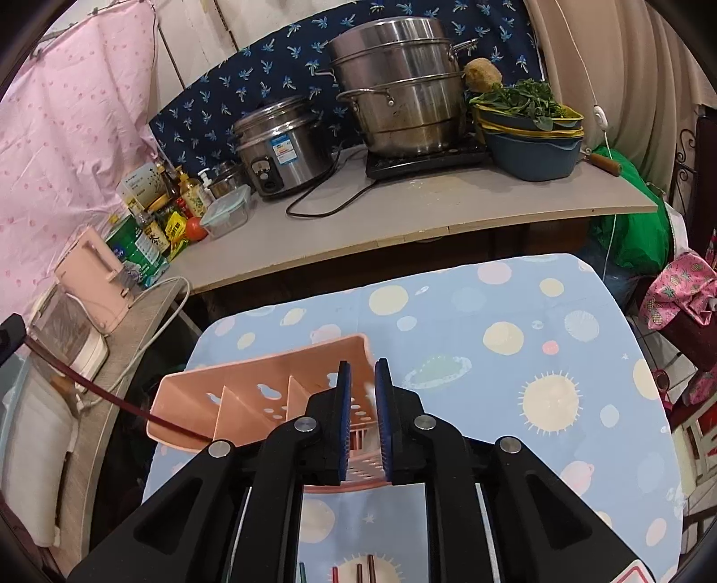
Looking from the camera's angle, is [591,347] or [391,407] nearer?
[391,407]

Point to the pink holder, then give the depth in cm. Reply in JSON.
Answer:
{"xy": [251, 390], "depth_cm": 20.0}

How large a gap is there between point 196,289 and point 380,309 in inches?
16.53

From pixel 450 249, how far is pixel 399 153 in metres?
0.241

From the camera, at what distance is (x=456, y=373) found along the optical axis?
0.272 meters

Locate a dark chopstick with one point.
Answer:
(112, 399)

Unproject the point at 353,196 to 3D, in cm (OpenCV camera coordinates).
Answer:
(-1.4, -22.0, 55.7)

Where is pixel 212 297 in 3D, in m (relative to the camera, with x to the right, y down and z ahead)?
(-0.421, -0.012, 0.712)

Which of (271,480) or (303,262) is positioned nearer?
(271,480)

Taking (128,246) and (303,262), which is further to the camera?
(128,246)

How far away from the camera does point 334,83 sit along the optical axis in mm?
693

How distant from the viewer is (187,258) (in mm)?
683

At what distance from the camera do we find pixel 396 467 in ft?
0.207

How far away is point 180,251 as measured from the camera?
0.743 m

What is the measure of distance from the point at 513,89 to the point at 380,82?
257mm

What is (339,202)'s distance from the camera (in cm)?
58.1

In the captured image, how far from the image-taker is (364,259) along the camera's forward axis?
539 millimetres

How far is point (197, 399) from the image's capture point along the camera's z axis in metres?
0.209

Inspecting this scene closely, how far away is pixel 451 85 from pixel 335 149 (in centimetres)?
56.5
